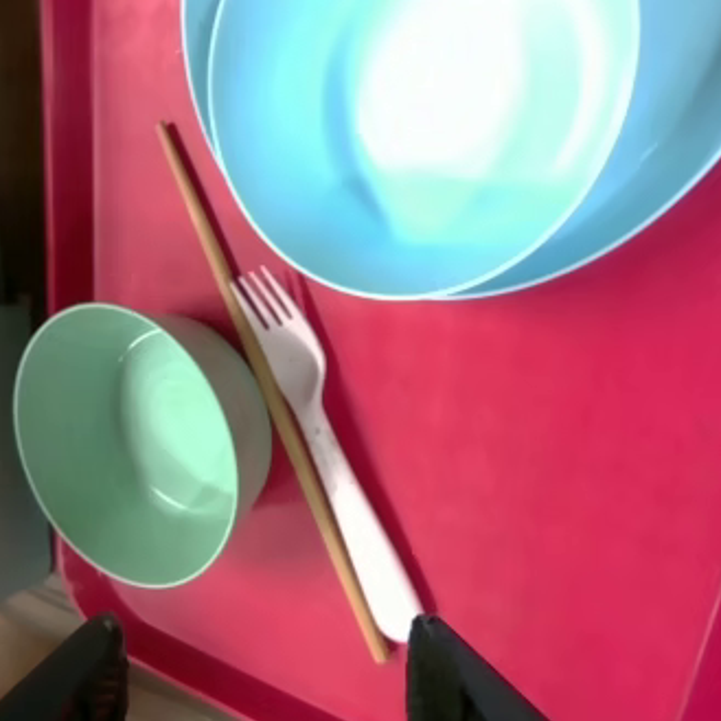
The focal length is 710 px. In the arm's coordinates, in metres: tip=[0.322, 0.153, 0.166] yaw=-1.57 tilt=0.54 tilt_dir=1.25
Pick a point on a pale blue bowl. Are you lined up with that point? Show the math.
Pale blue bowl: pixel (415, 117)
Going straight down, the gripper lands at: (524, 375)
Offset right in the picture ≈ -0.042 m
Offset up in the picture ≈ 0.083 m
Picture right, in the arm's axes = (cos(yaw), sin(yaw)) = (cos(-1.57), sin(-1.57)) = (0.001, -1.000)
Picture up, in the arm's axes = (-sin(yaw), cos(yaw)) = (1.000, 0.001)
Move = offset right * picture right + offset up * picture up = -0.042 * (0.001, -1.000) + 0.083 * (1.000, 0.001) = (0.083, 0.042) m
Target = tip + move = (0.322, 0.153) + (0.083, 0.042) = (0.405, 0.195) m
Distance to move = sqrt(0.083^2 + 0.042^2) = 0.093 m
Lined up (within 0.02 m)? 0.093 >= 0.02, so no
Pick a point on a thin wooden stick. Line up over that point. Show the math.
Thin wooden stick: pixel (283, 421)
Going straight down, the gripper lands at: (524, 375)
Offset right in the picture ≈ -0.089 m
Offset up in the picture ≈ -0.030 m
Picture right, in the arm's axes = (cos(yaw), sin(yaw)) = (cos(-1.57), sin(-1.57)) = (0.001, -1.000)
Picture up, in the arm's axes = (-sin(yaw), cos(yaw)) = (1.000, 0.001)
Move = offset right * picture right + offset up * picture up = -0.089 * (0.001, -1.000) + (-0.030) * (1.000, 0.001) = (-0.030, 0.089) m
Target = tip + move = (0.322, 0.153) + (-0.030, 0.089) = (0.292, 0.242) m
Distance to move = sqrt((-0.030)^2 + 0.089^2) = 0.094 m
Lined up already (within 0.02 m)? 0.094 >= 0.02, so no
